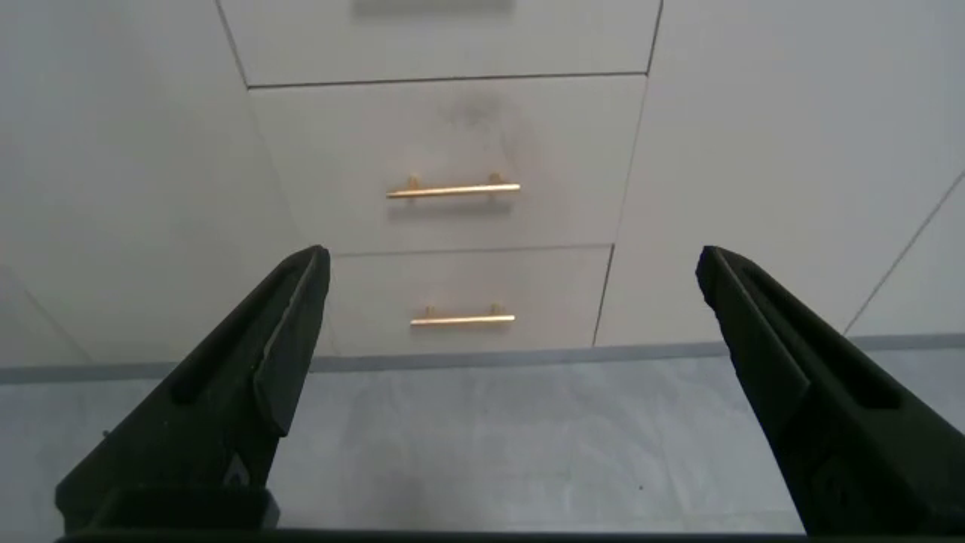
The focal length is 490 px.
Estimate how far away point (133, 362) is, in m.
0.777
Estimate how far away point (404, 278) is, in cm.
64.9
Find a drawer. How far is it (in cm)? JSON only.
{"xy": [540, 130], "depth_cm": 51.1}
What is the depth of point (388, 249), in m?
0.615
